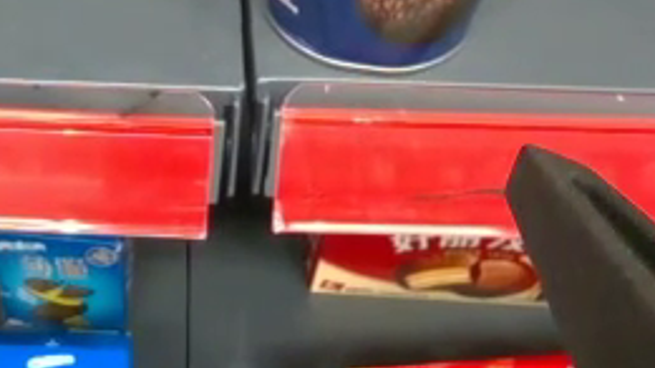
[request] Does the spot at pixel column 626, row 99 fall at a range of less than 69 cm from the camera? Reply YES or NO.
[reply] YES
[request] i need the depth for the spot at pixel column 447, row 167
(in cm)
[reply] 29 cm
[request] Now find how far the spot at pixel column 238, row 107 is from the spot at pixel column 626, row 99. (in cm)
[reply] 13 cm
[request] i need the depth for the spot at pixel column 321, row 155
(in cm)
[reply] 28 cm
